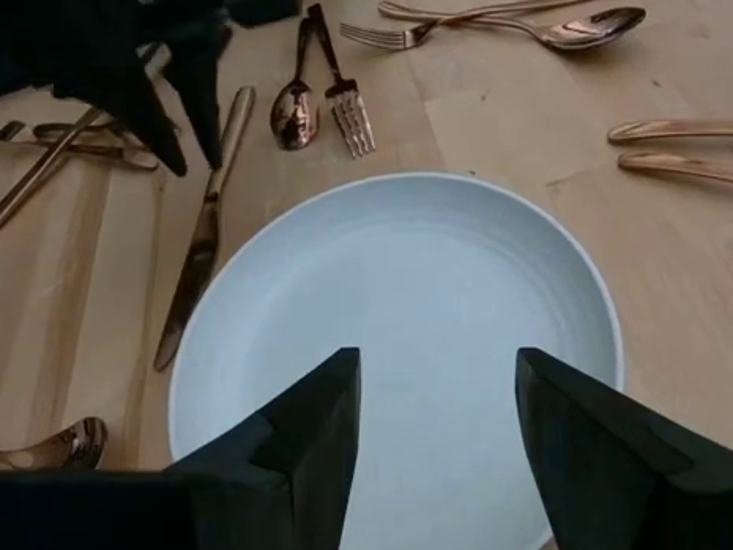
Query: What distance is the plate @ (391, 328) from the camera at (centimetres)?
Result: around 24.7 cm
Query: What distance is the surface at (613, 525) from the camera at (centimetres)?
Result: around 6.7 cm
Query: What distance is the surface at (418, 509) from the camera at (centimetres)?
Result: around 19.9 cm
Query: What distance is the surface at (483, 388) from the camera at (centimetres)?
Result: around 21.8 cm
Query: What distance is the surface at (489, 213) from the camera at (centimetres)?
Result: around 25.1 cm
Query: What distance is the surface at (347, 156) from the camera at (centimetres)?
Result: around 33.1 cm
